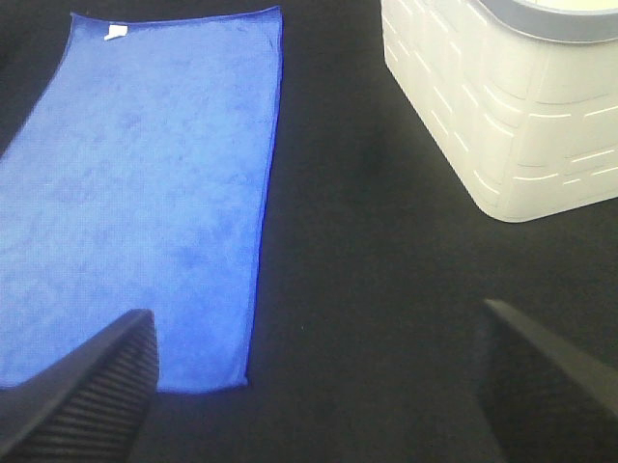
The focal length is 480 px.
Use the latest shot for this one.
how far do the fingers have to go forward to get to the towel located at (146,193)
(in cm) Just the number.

38.6

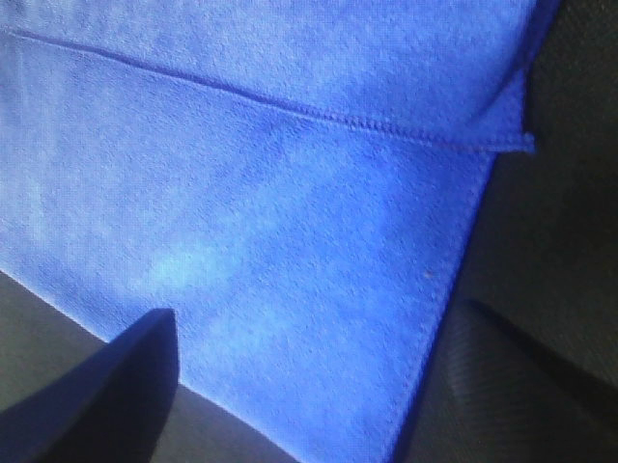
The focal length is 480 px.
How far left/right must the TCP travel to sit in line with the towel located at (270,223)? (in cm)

left 1.5

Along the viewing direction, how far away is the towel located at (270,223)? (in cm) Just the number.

21.4

